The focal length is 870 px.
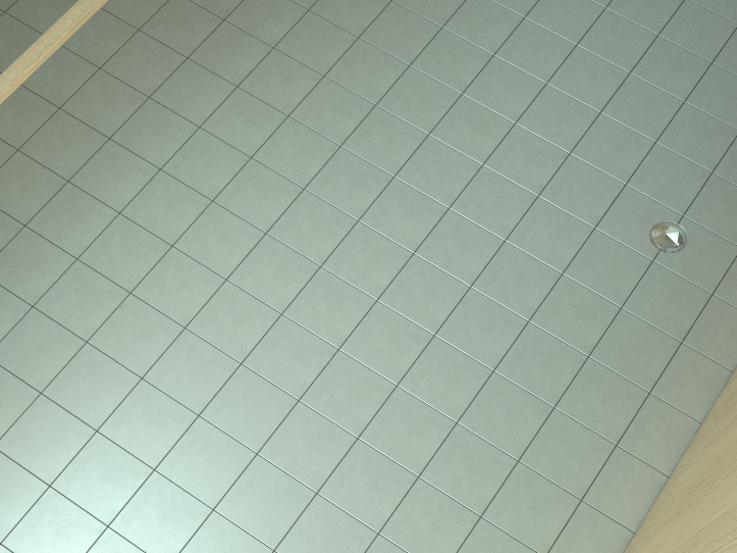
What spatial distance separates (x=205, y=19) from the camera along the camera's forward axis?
204 inches

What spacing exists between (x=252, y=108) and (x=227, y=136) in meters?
0.21

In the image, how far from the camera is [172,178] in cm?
458

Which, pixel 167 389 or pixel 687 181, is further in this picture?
pixel 687 181

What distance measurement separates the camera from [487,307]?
4.30 m

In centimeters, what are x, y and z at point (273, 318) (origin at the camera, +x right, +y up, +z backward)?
(-44, -19, -416)

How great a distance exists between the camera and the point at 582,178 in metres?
4.78

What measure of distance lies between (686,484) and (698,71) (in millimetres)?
2632

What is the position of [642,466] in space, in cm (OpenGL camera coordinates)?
(123, -83, -388)

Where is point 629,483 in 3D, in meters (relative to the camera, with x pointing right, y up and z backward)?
(1.16, -0.90, -3.83)

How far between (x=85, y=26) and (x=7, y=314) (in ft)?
5.82

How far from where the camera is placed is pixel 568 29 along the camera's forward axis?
17.5ft

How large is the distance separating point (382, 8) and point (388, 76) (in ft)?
1.52

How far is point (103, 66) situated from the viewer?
4942mm

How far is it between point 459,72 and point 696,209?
142cm

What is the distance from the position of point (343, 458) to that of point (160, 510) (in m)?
0.83

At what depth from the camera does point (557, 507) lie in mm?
3735

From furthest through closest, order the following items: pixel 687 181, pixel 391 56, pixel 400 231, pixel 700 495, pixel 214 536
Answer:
pixel 391 56, pixel 687 181, pixel 400 231, pixel 214 536, pixel 700 495

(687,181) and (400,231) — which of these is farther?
(687,181)

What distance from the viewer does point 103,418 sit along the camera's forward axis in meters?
3.80

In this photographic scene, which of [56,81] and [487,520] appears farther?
[56,81]

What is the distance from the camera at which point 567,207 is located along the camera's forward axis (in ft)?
15.3

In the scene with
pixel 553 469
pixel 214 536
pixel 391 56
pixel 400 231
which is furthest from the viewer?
pixel 391 56
